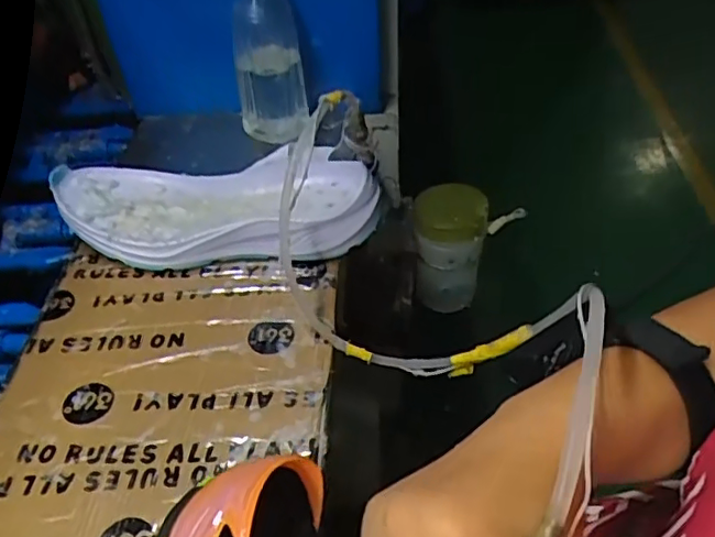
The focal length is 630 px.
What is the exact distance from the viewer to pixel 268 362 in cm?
45.2

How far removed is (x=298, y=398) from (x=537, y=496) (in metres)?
0.237

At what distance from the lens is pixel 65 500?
385mm

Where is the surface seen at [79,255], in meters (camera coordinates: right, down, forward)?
(-0.239, -0.011, 0.540)

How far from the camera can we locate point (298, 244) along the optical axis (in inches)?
19.84

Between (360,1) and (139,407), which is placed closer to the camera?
(139,407)

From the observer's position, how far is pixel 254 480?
28.4 centimetres

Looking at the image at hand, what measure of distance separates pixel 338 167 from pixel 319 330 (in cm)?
15.4

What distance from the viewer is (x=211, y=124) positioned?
689mm

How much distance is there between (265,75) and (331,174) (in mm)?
141

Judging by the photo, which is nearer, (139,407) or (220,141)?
(139,407)

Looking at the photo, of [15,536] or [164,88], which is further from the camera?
[164,88]

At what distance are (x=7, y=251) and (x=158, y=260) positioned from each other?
0.210 m

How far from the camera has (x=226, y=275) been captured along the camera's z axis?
512mm

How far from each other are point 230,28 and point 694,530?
1.723 ft

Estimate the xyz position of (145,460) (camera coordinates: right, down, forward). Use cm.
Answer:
(-13.6, 12.3, 40.3)

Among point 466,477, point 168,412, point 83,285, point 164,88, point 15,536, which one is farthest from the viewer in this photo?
point 164,88

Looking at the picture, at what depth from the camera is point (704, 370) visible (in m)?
0.281

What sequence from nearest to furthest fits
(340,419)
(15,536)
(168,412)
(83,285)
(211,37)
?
1. (15,536)
2. (168,412)
3. (83,285)
4. (211,37)
5. (340,419)

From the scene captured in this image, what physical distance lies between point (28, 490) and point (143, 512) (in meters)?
0.078

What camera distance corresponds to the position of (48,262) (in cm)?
60.0

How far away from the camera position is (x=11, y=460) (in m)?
0.403

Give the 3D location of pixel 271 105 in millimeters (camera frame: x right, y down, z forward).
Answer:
(-88, -166, 640)
